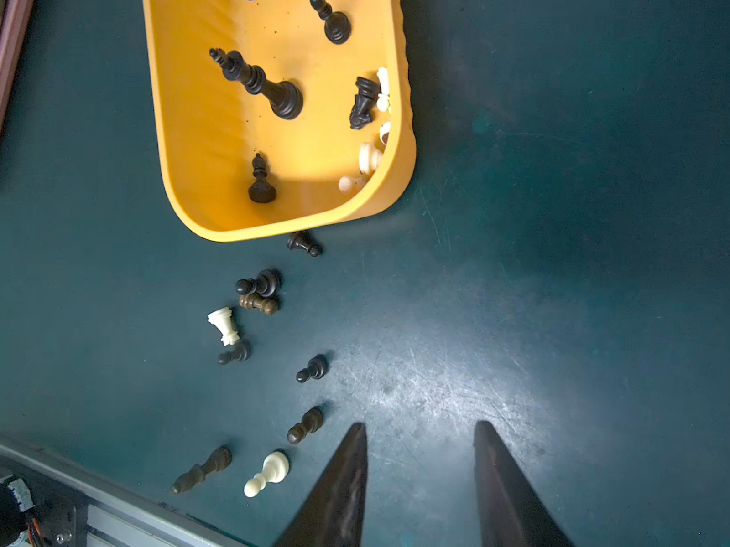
* **lateral and vertical fingertip move to the white pawn at 269,473:** Left by 11.5 cm and down by 16.1 cm.
* **forward gap from the gripper tips along the tool axis to the white pawn at 269,473:** 9.0 cm.
